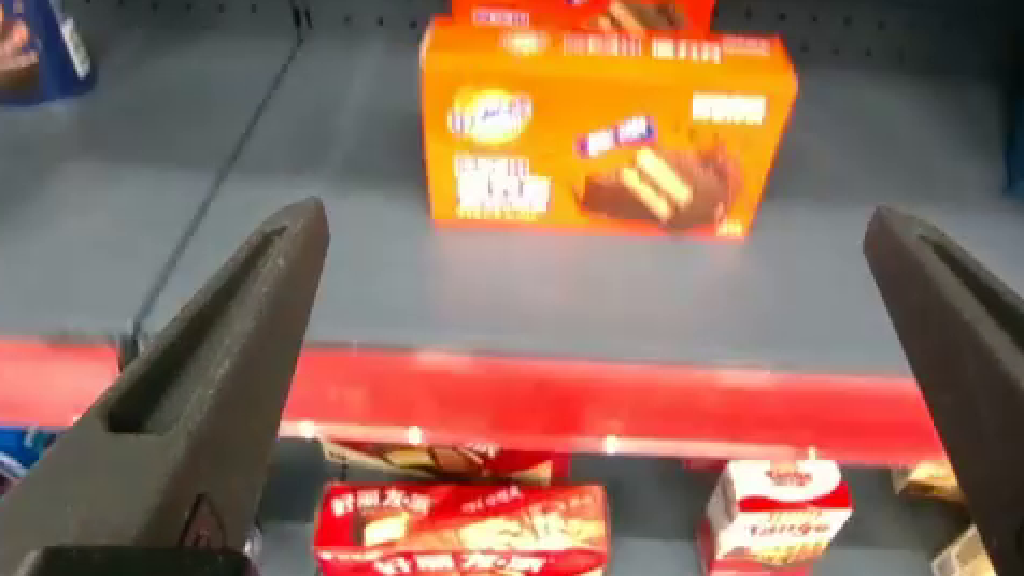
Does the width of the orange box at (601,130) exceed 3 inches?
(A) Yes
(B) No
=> A
